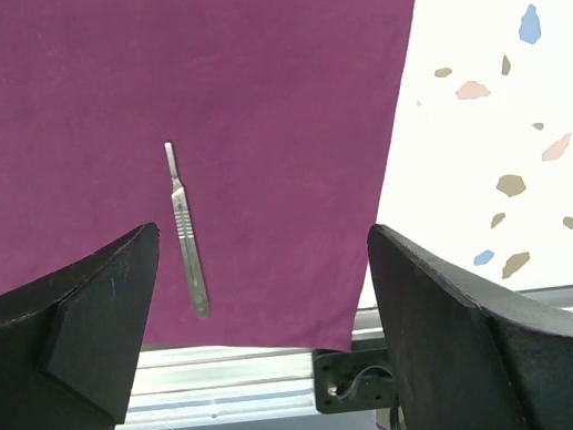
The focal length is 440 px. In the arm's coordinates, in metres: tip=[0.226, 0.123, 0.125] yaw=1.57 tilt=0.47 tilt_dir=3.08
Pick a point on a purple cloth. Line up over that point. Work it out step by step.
Purple cloth: pixel (77, 40)
Going straight down, the gripper lands at: (258, 136)
Offset right in the image ≈ -0.094 m
Offset up in the image ≈ 0.055 m
Image right, in the arm's axes = (cos(yaw), sin(yaw)) = (cos(1.57), sin(1.57)) = (0.001, 1.000)
Image up, in the arm's axes = (-sin(yaw), cos(yaw)) = (-1.000, 0.001)
Move = offset right × image right + offset up × image up = -0.094 × (0.001, 1.000) + 0.055 × (-1.000, 0.001) = (-0.055, -0.094) m
Target = tip + move = (0.226, 0.123) + (-0.055, -0.094) = (0.171, 0.029) m
Distance to move = √((-0.055)² + (-0.094)²) = 0.109 m
Lined up before moving (within 0.02 m)? 0.109 ≥ 0.02, so no
